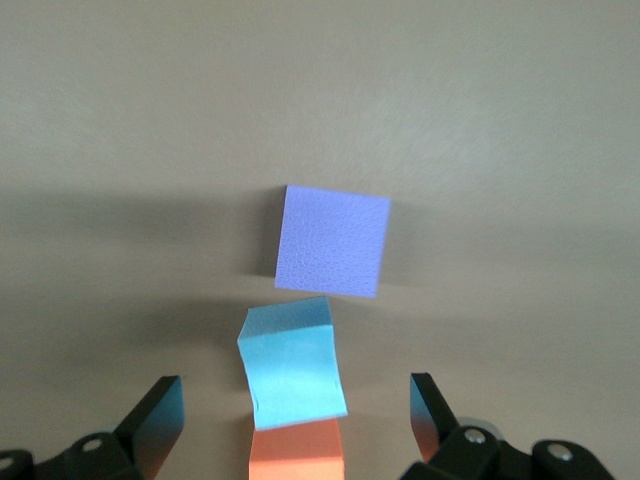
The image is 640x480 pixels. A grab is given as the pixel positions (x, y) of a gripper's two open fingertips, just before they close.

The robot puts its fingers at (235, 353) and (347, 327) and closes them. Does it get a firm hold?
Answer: Yes

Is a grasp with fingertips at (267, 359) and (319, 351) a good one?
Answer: No

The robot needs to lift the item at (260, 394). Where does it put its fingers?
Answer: [[235, 364], [350, 346]]

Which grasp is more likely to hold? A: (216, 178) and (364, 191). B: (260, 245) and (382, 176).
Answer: B

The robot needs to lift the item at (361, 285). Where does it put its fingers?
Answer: [[263, 227], [389, 243]]

